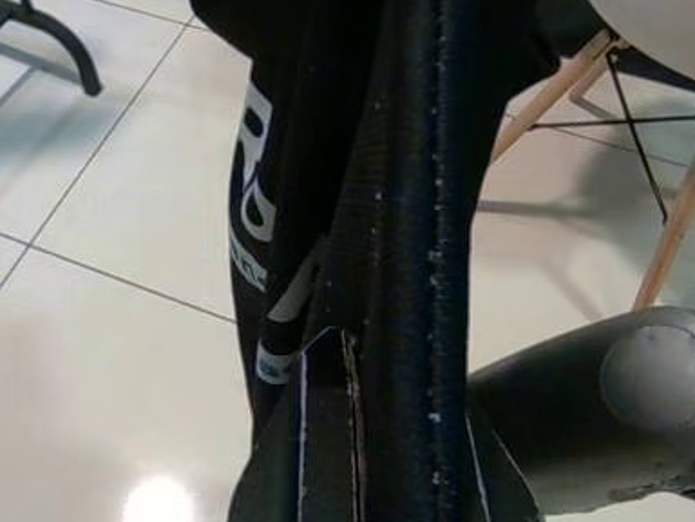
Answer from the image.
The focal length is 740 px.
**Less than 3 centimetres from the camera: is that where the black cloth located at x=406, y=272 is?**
Nope

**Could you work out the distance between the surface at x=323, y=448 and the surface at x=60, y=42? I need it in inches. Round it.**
50 inches

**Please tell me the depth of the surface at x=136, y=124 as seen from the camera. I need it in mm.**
Looks like 1208 millimetres.

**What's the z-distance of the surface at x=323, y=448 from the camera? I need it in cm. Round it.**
I'd say 7 centimetres.

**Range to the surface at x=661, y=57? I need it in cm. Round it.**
Around 84 centimetres.

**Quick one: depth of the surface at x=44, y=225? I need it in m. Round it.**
The surface at x=44, y=225 sits about 1.08 metres away.

